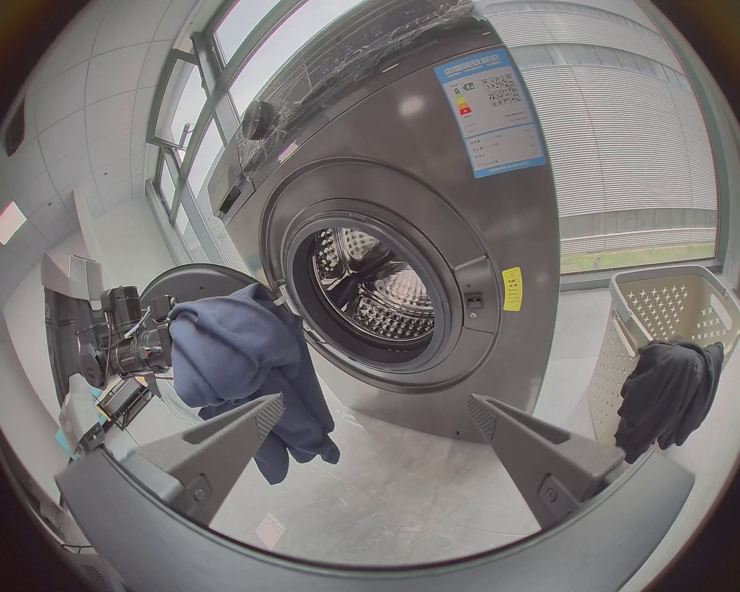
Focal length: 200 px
the surface at column 230, row 179 behind the surface at column 483, row 149 (depth) ... 171 mm.
depth of the surface at column 310, row 437 ... 230 mm.
the surface at column 347, row 462 depth value ... 510 mm.
depth to the surface at column 456, row 375 ... 319 mm.
camera-to-surface at column 220, row 214 distance ... 391 mm.
est. distance the surface at column 288, row 306 to the surface at column 310, row 437 ... 313 mm.
distance from camera to the surface at column 288, row 306 ... 466 mm.
